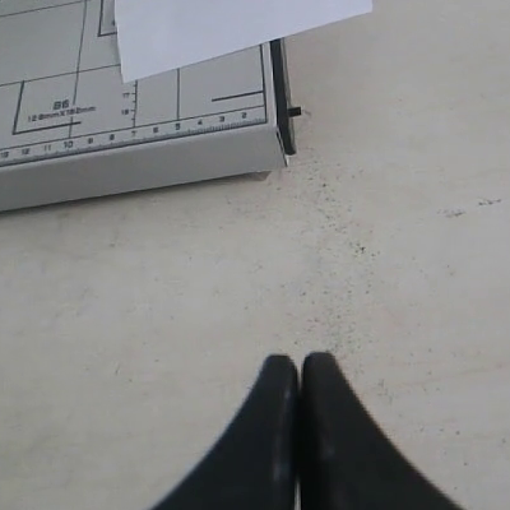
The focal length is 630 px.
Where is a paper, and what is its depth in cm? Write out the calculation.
Pixel: (179, 15)
Edge pixels: (115, 16), (353, 16)
Span in the image = 353 − 115 = 238 px
Physical span ≈ 12.1 cm
Distance = focal length × physical span / span in the image = 630 × 12.1 / 238 = 32.0 cm
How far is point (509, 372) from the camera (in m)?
0.242
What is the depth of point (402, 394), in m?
0.244
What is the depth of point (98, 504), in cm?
24.4
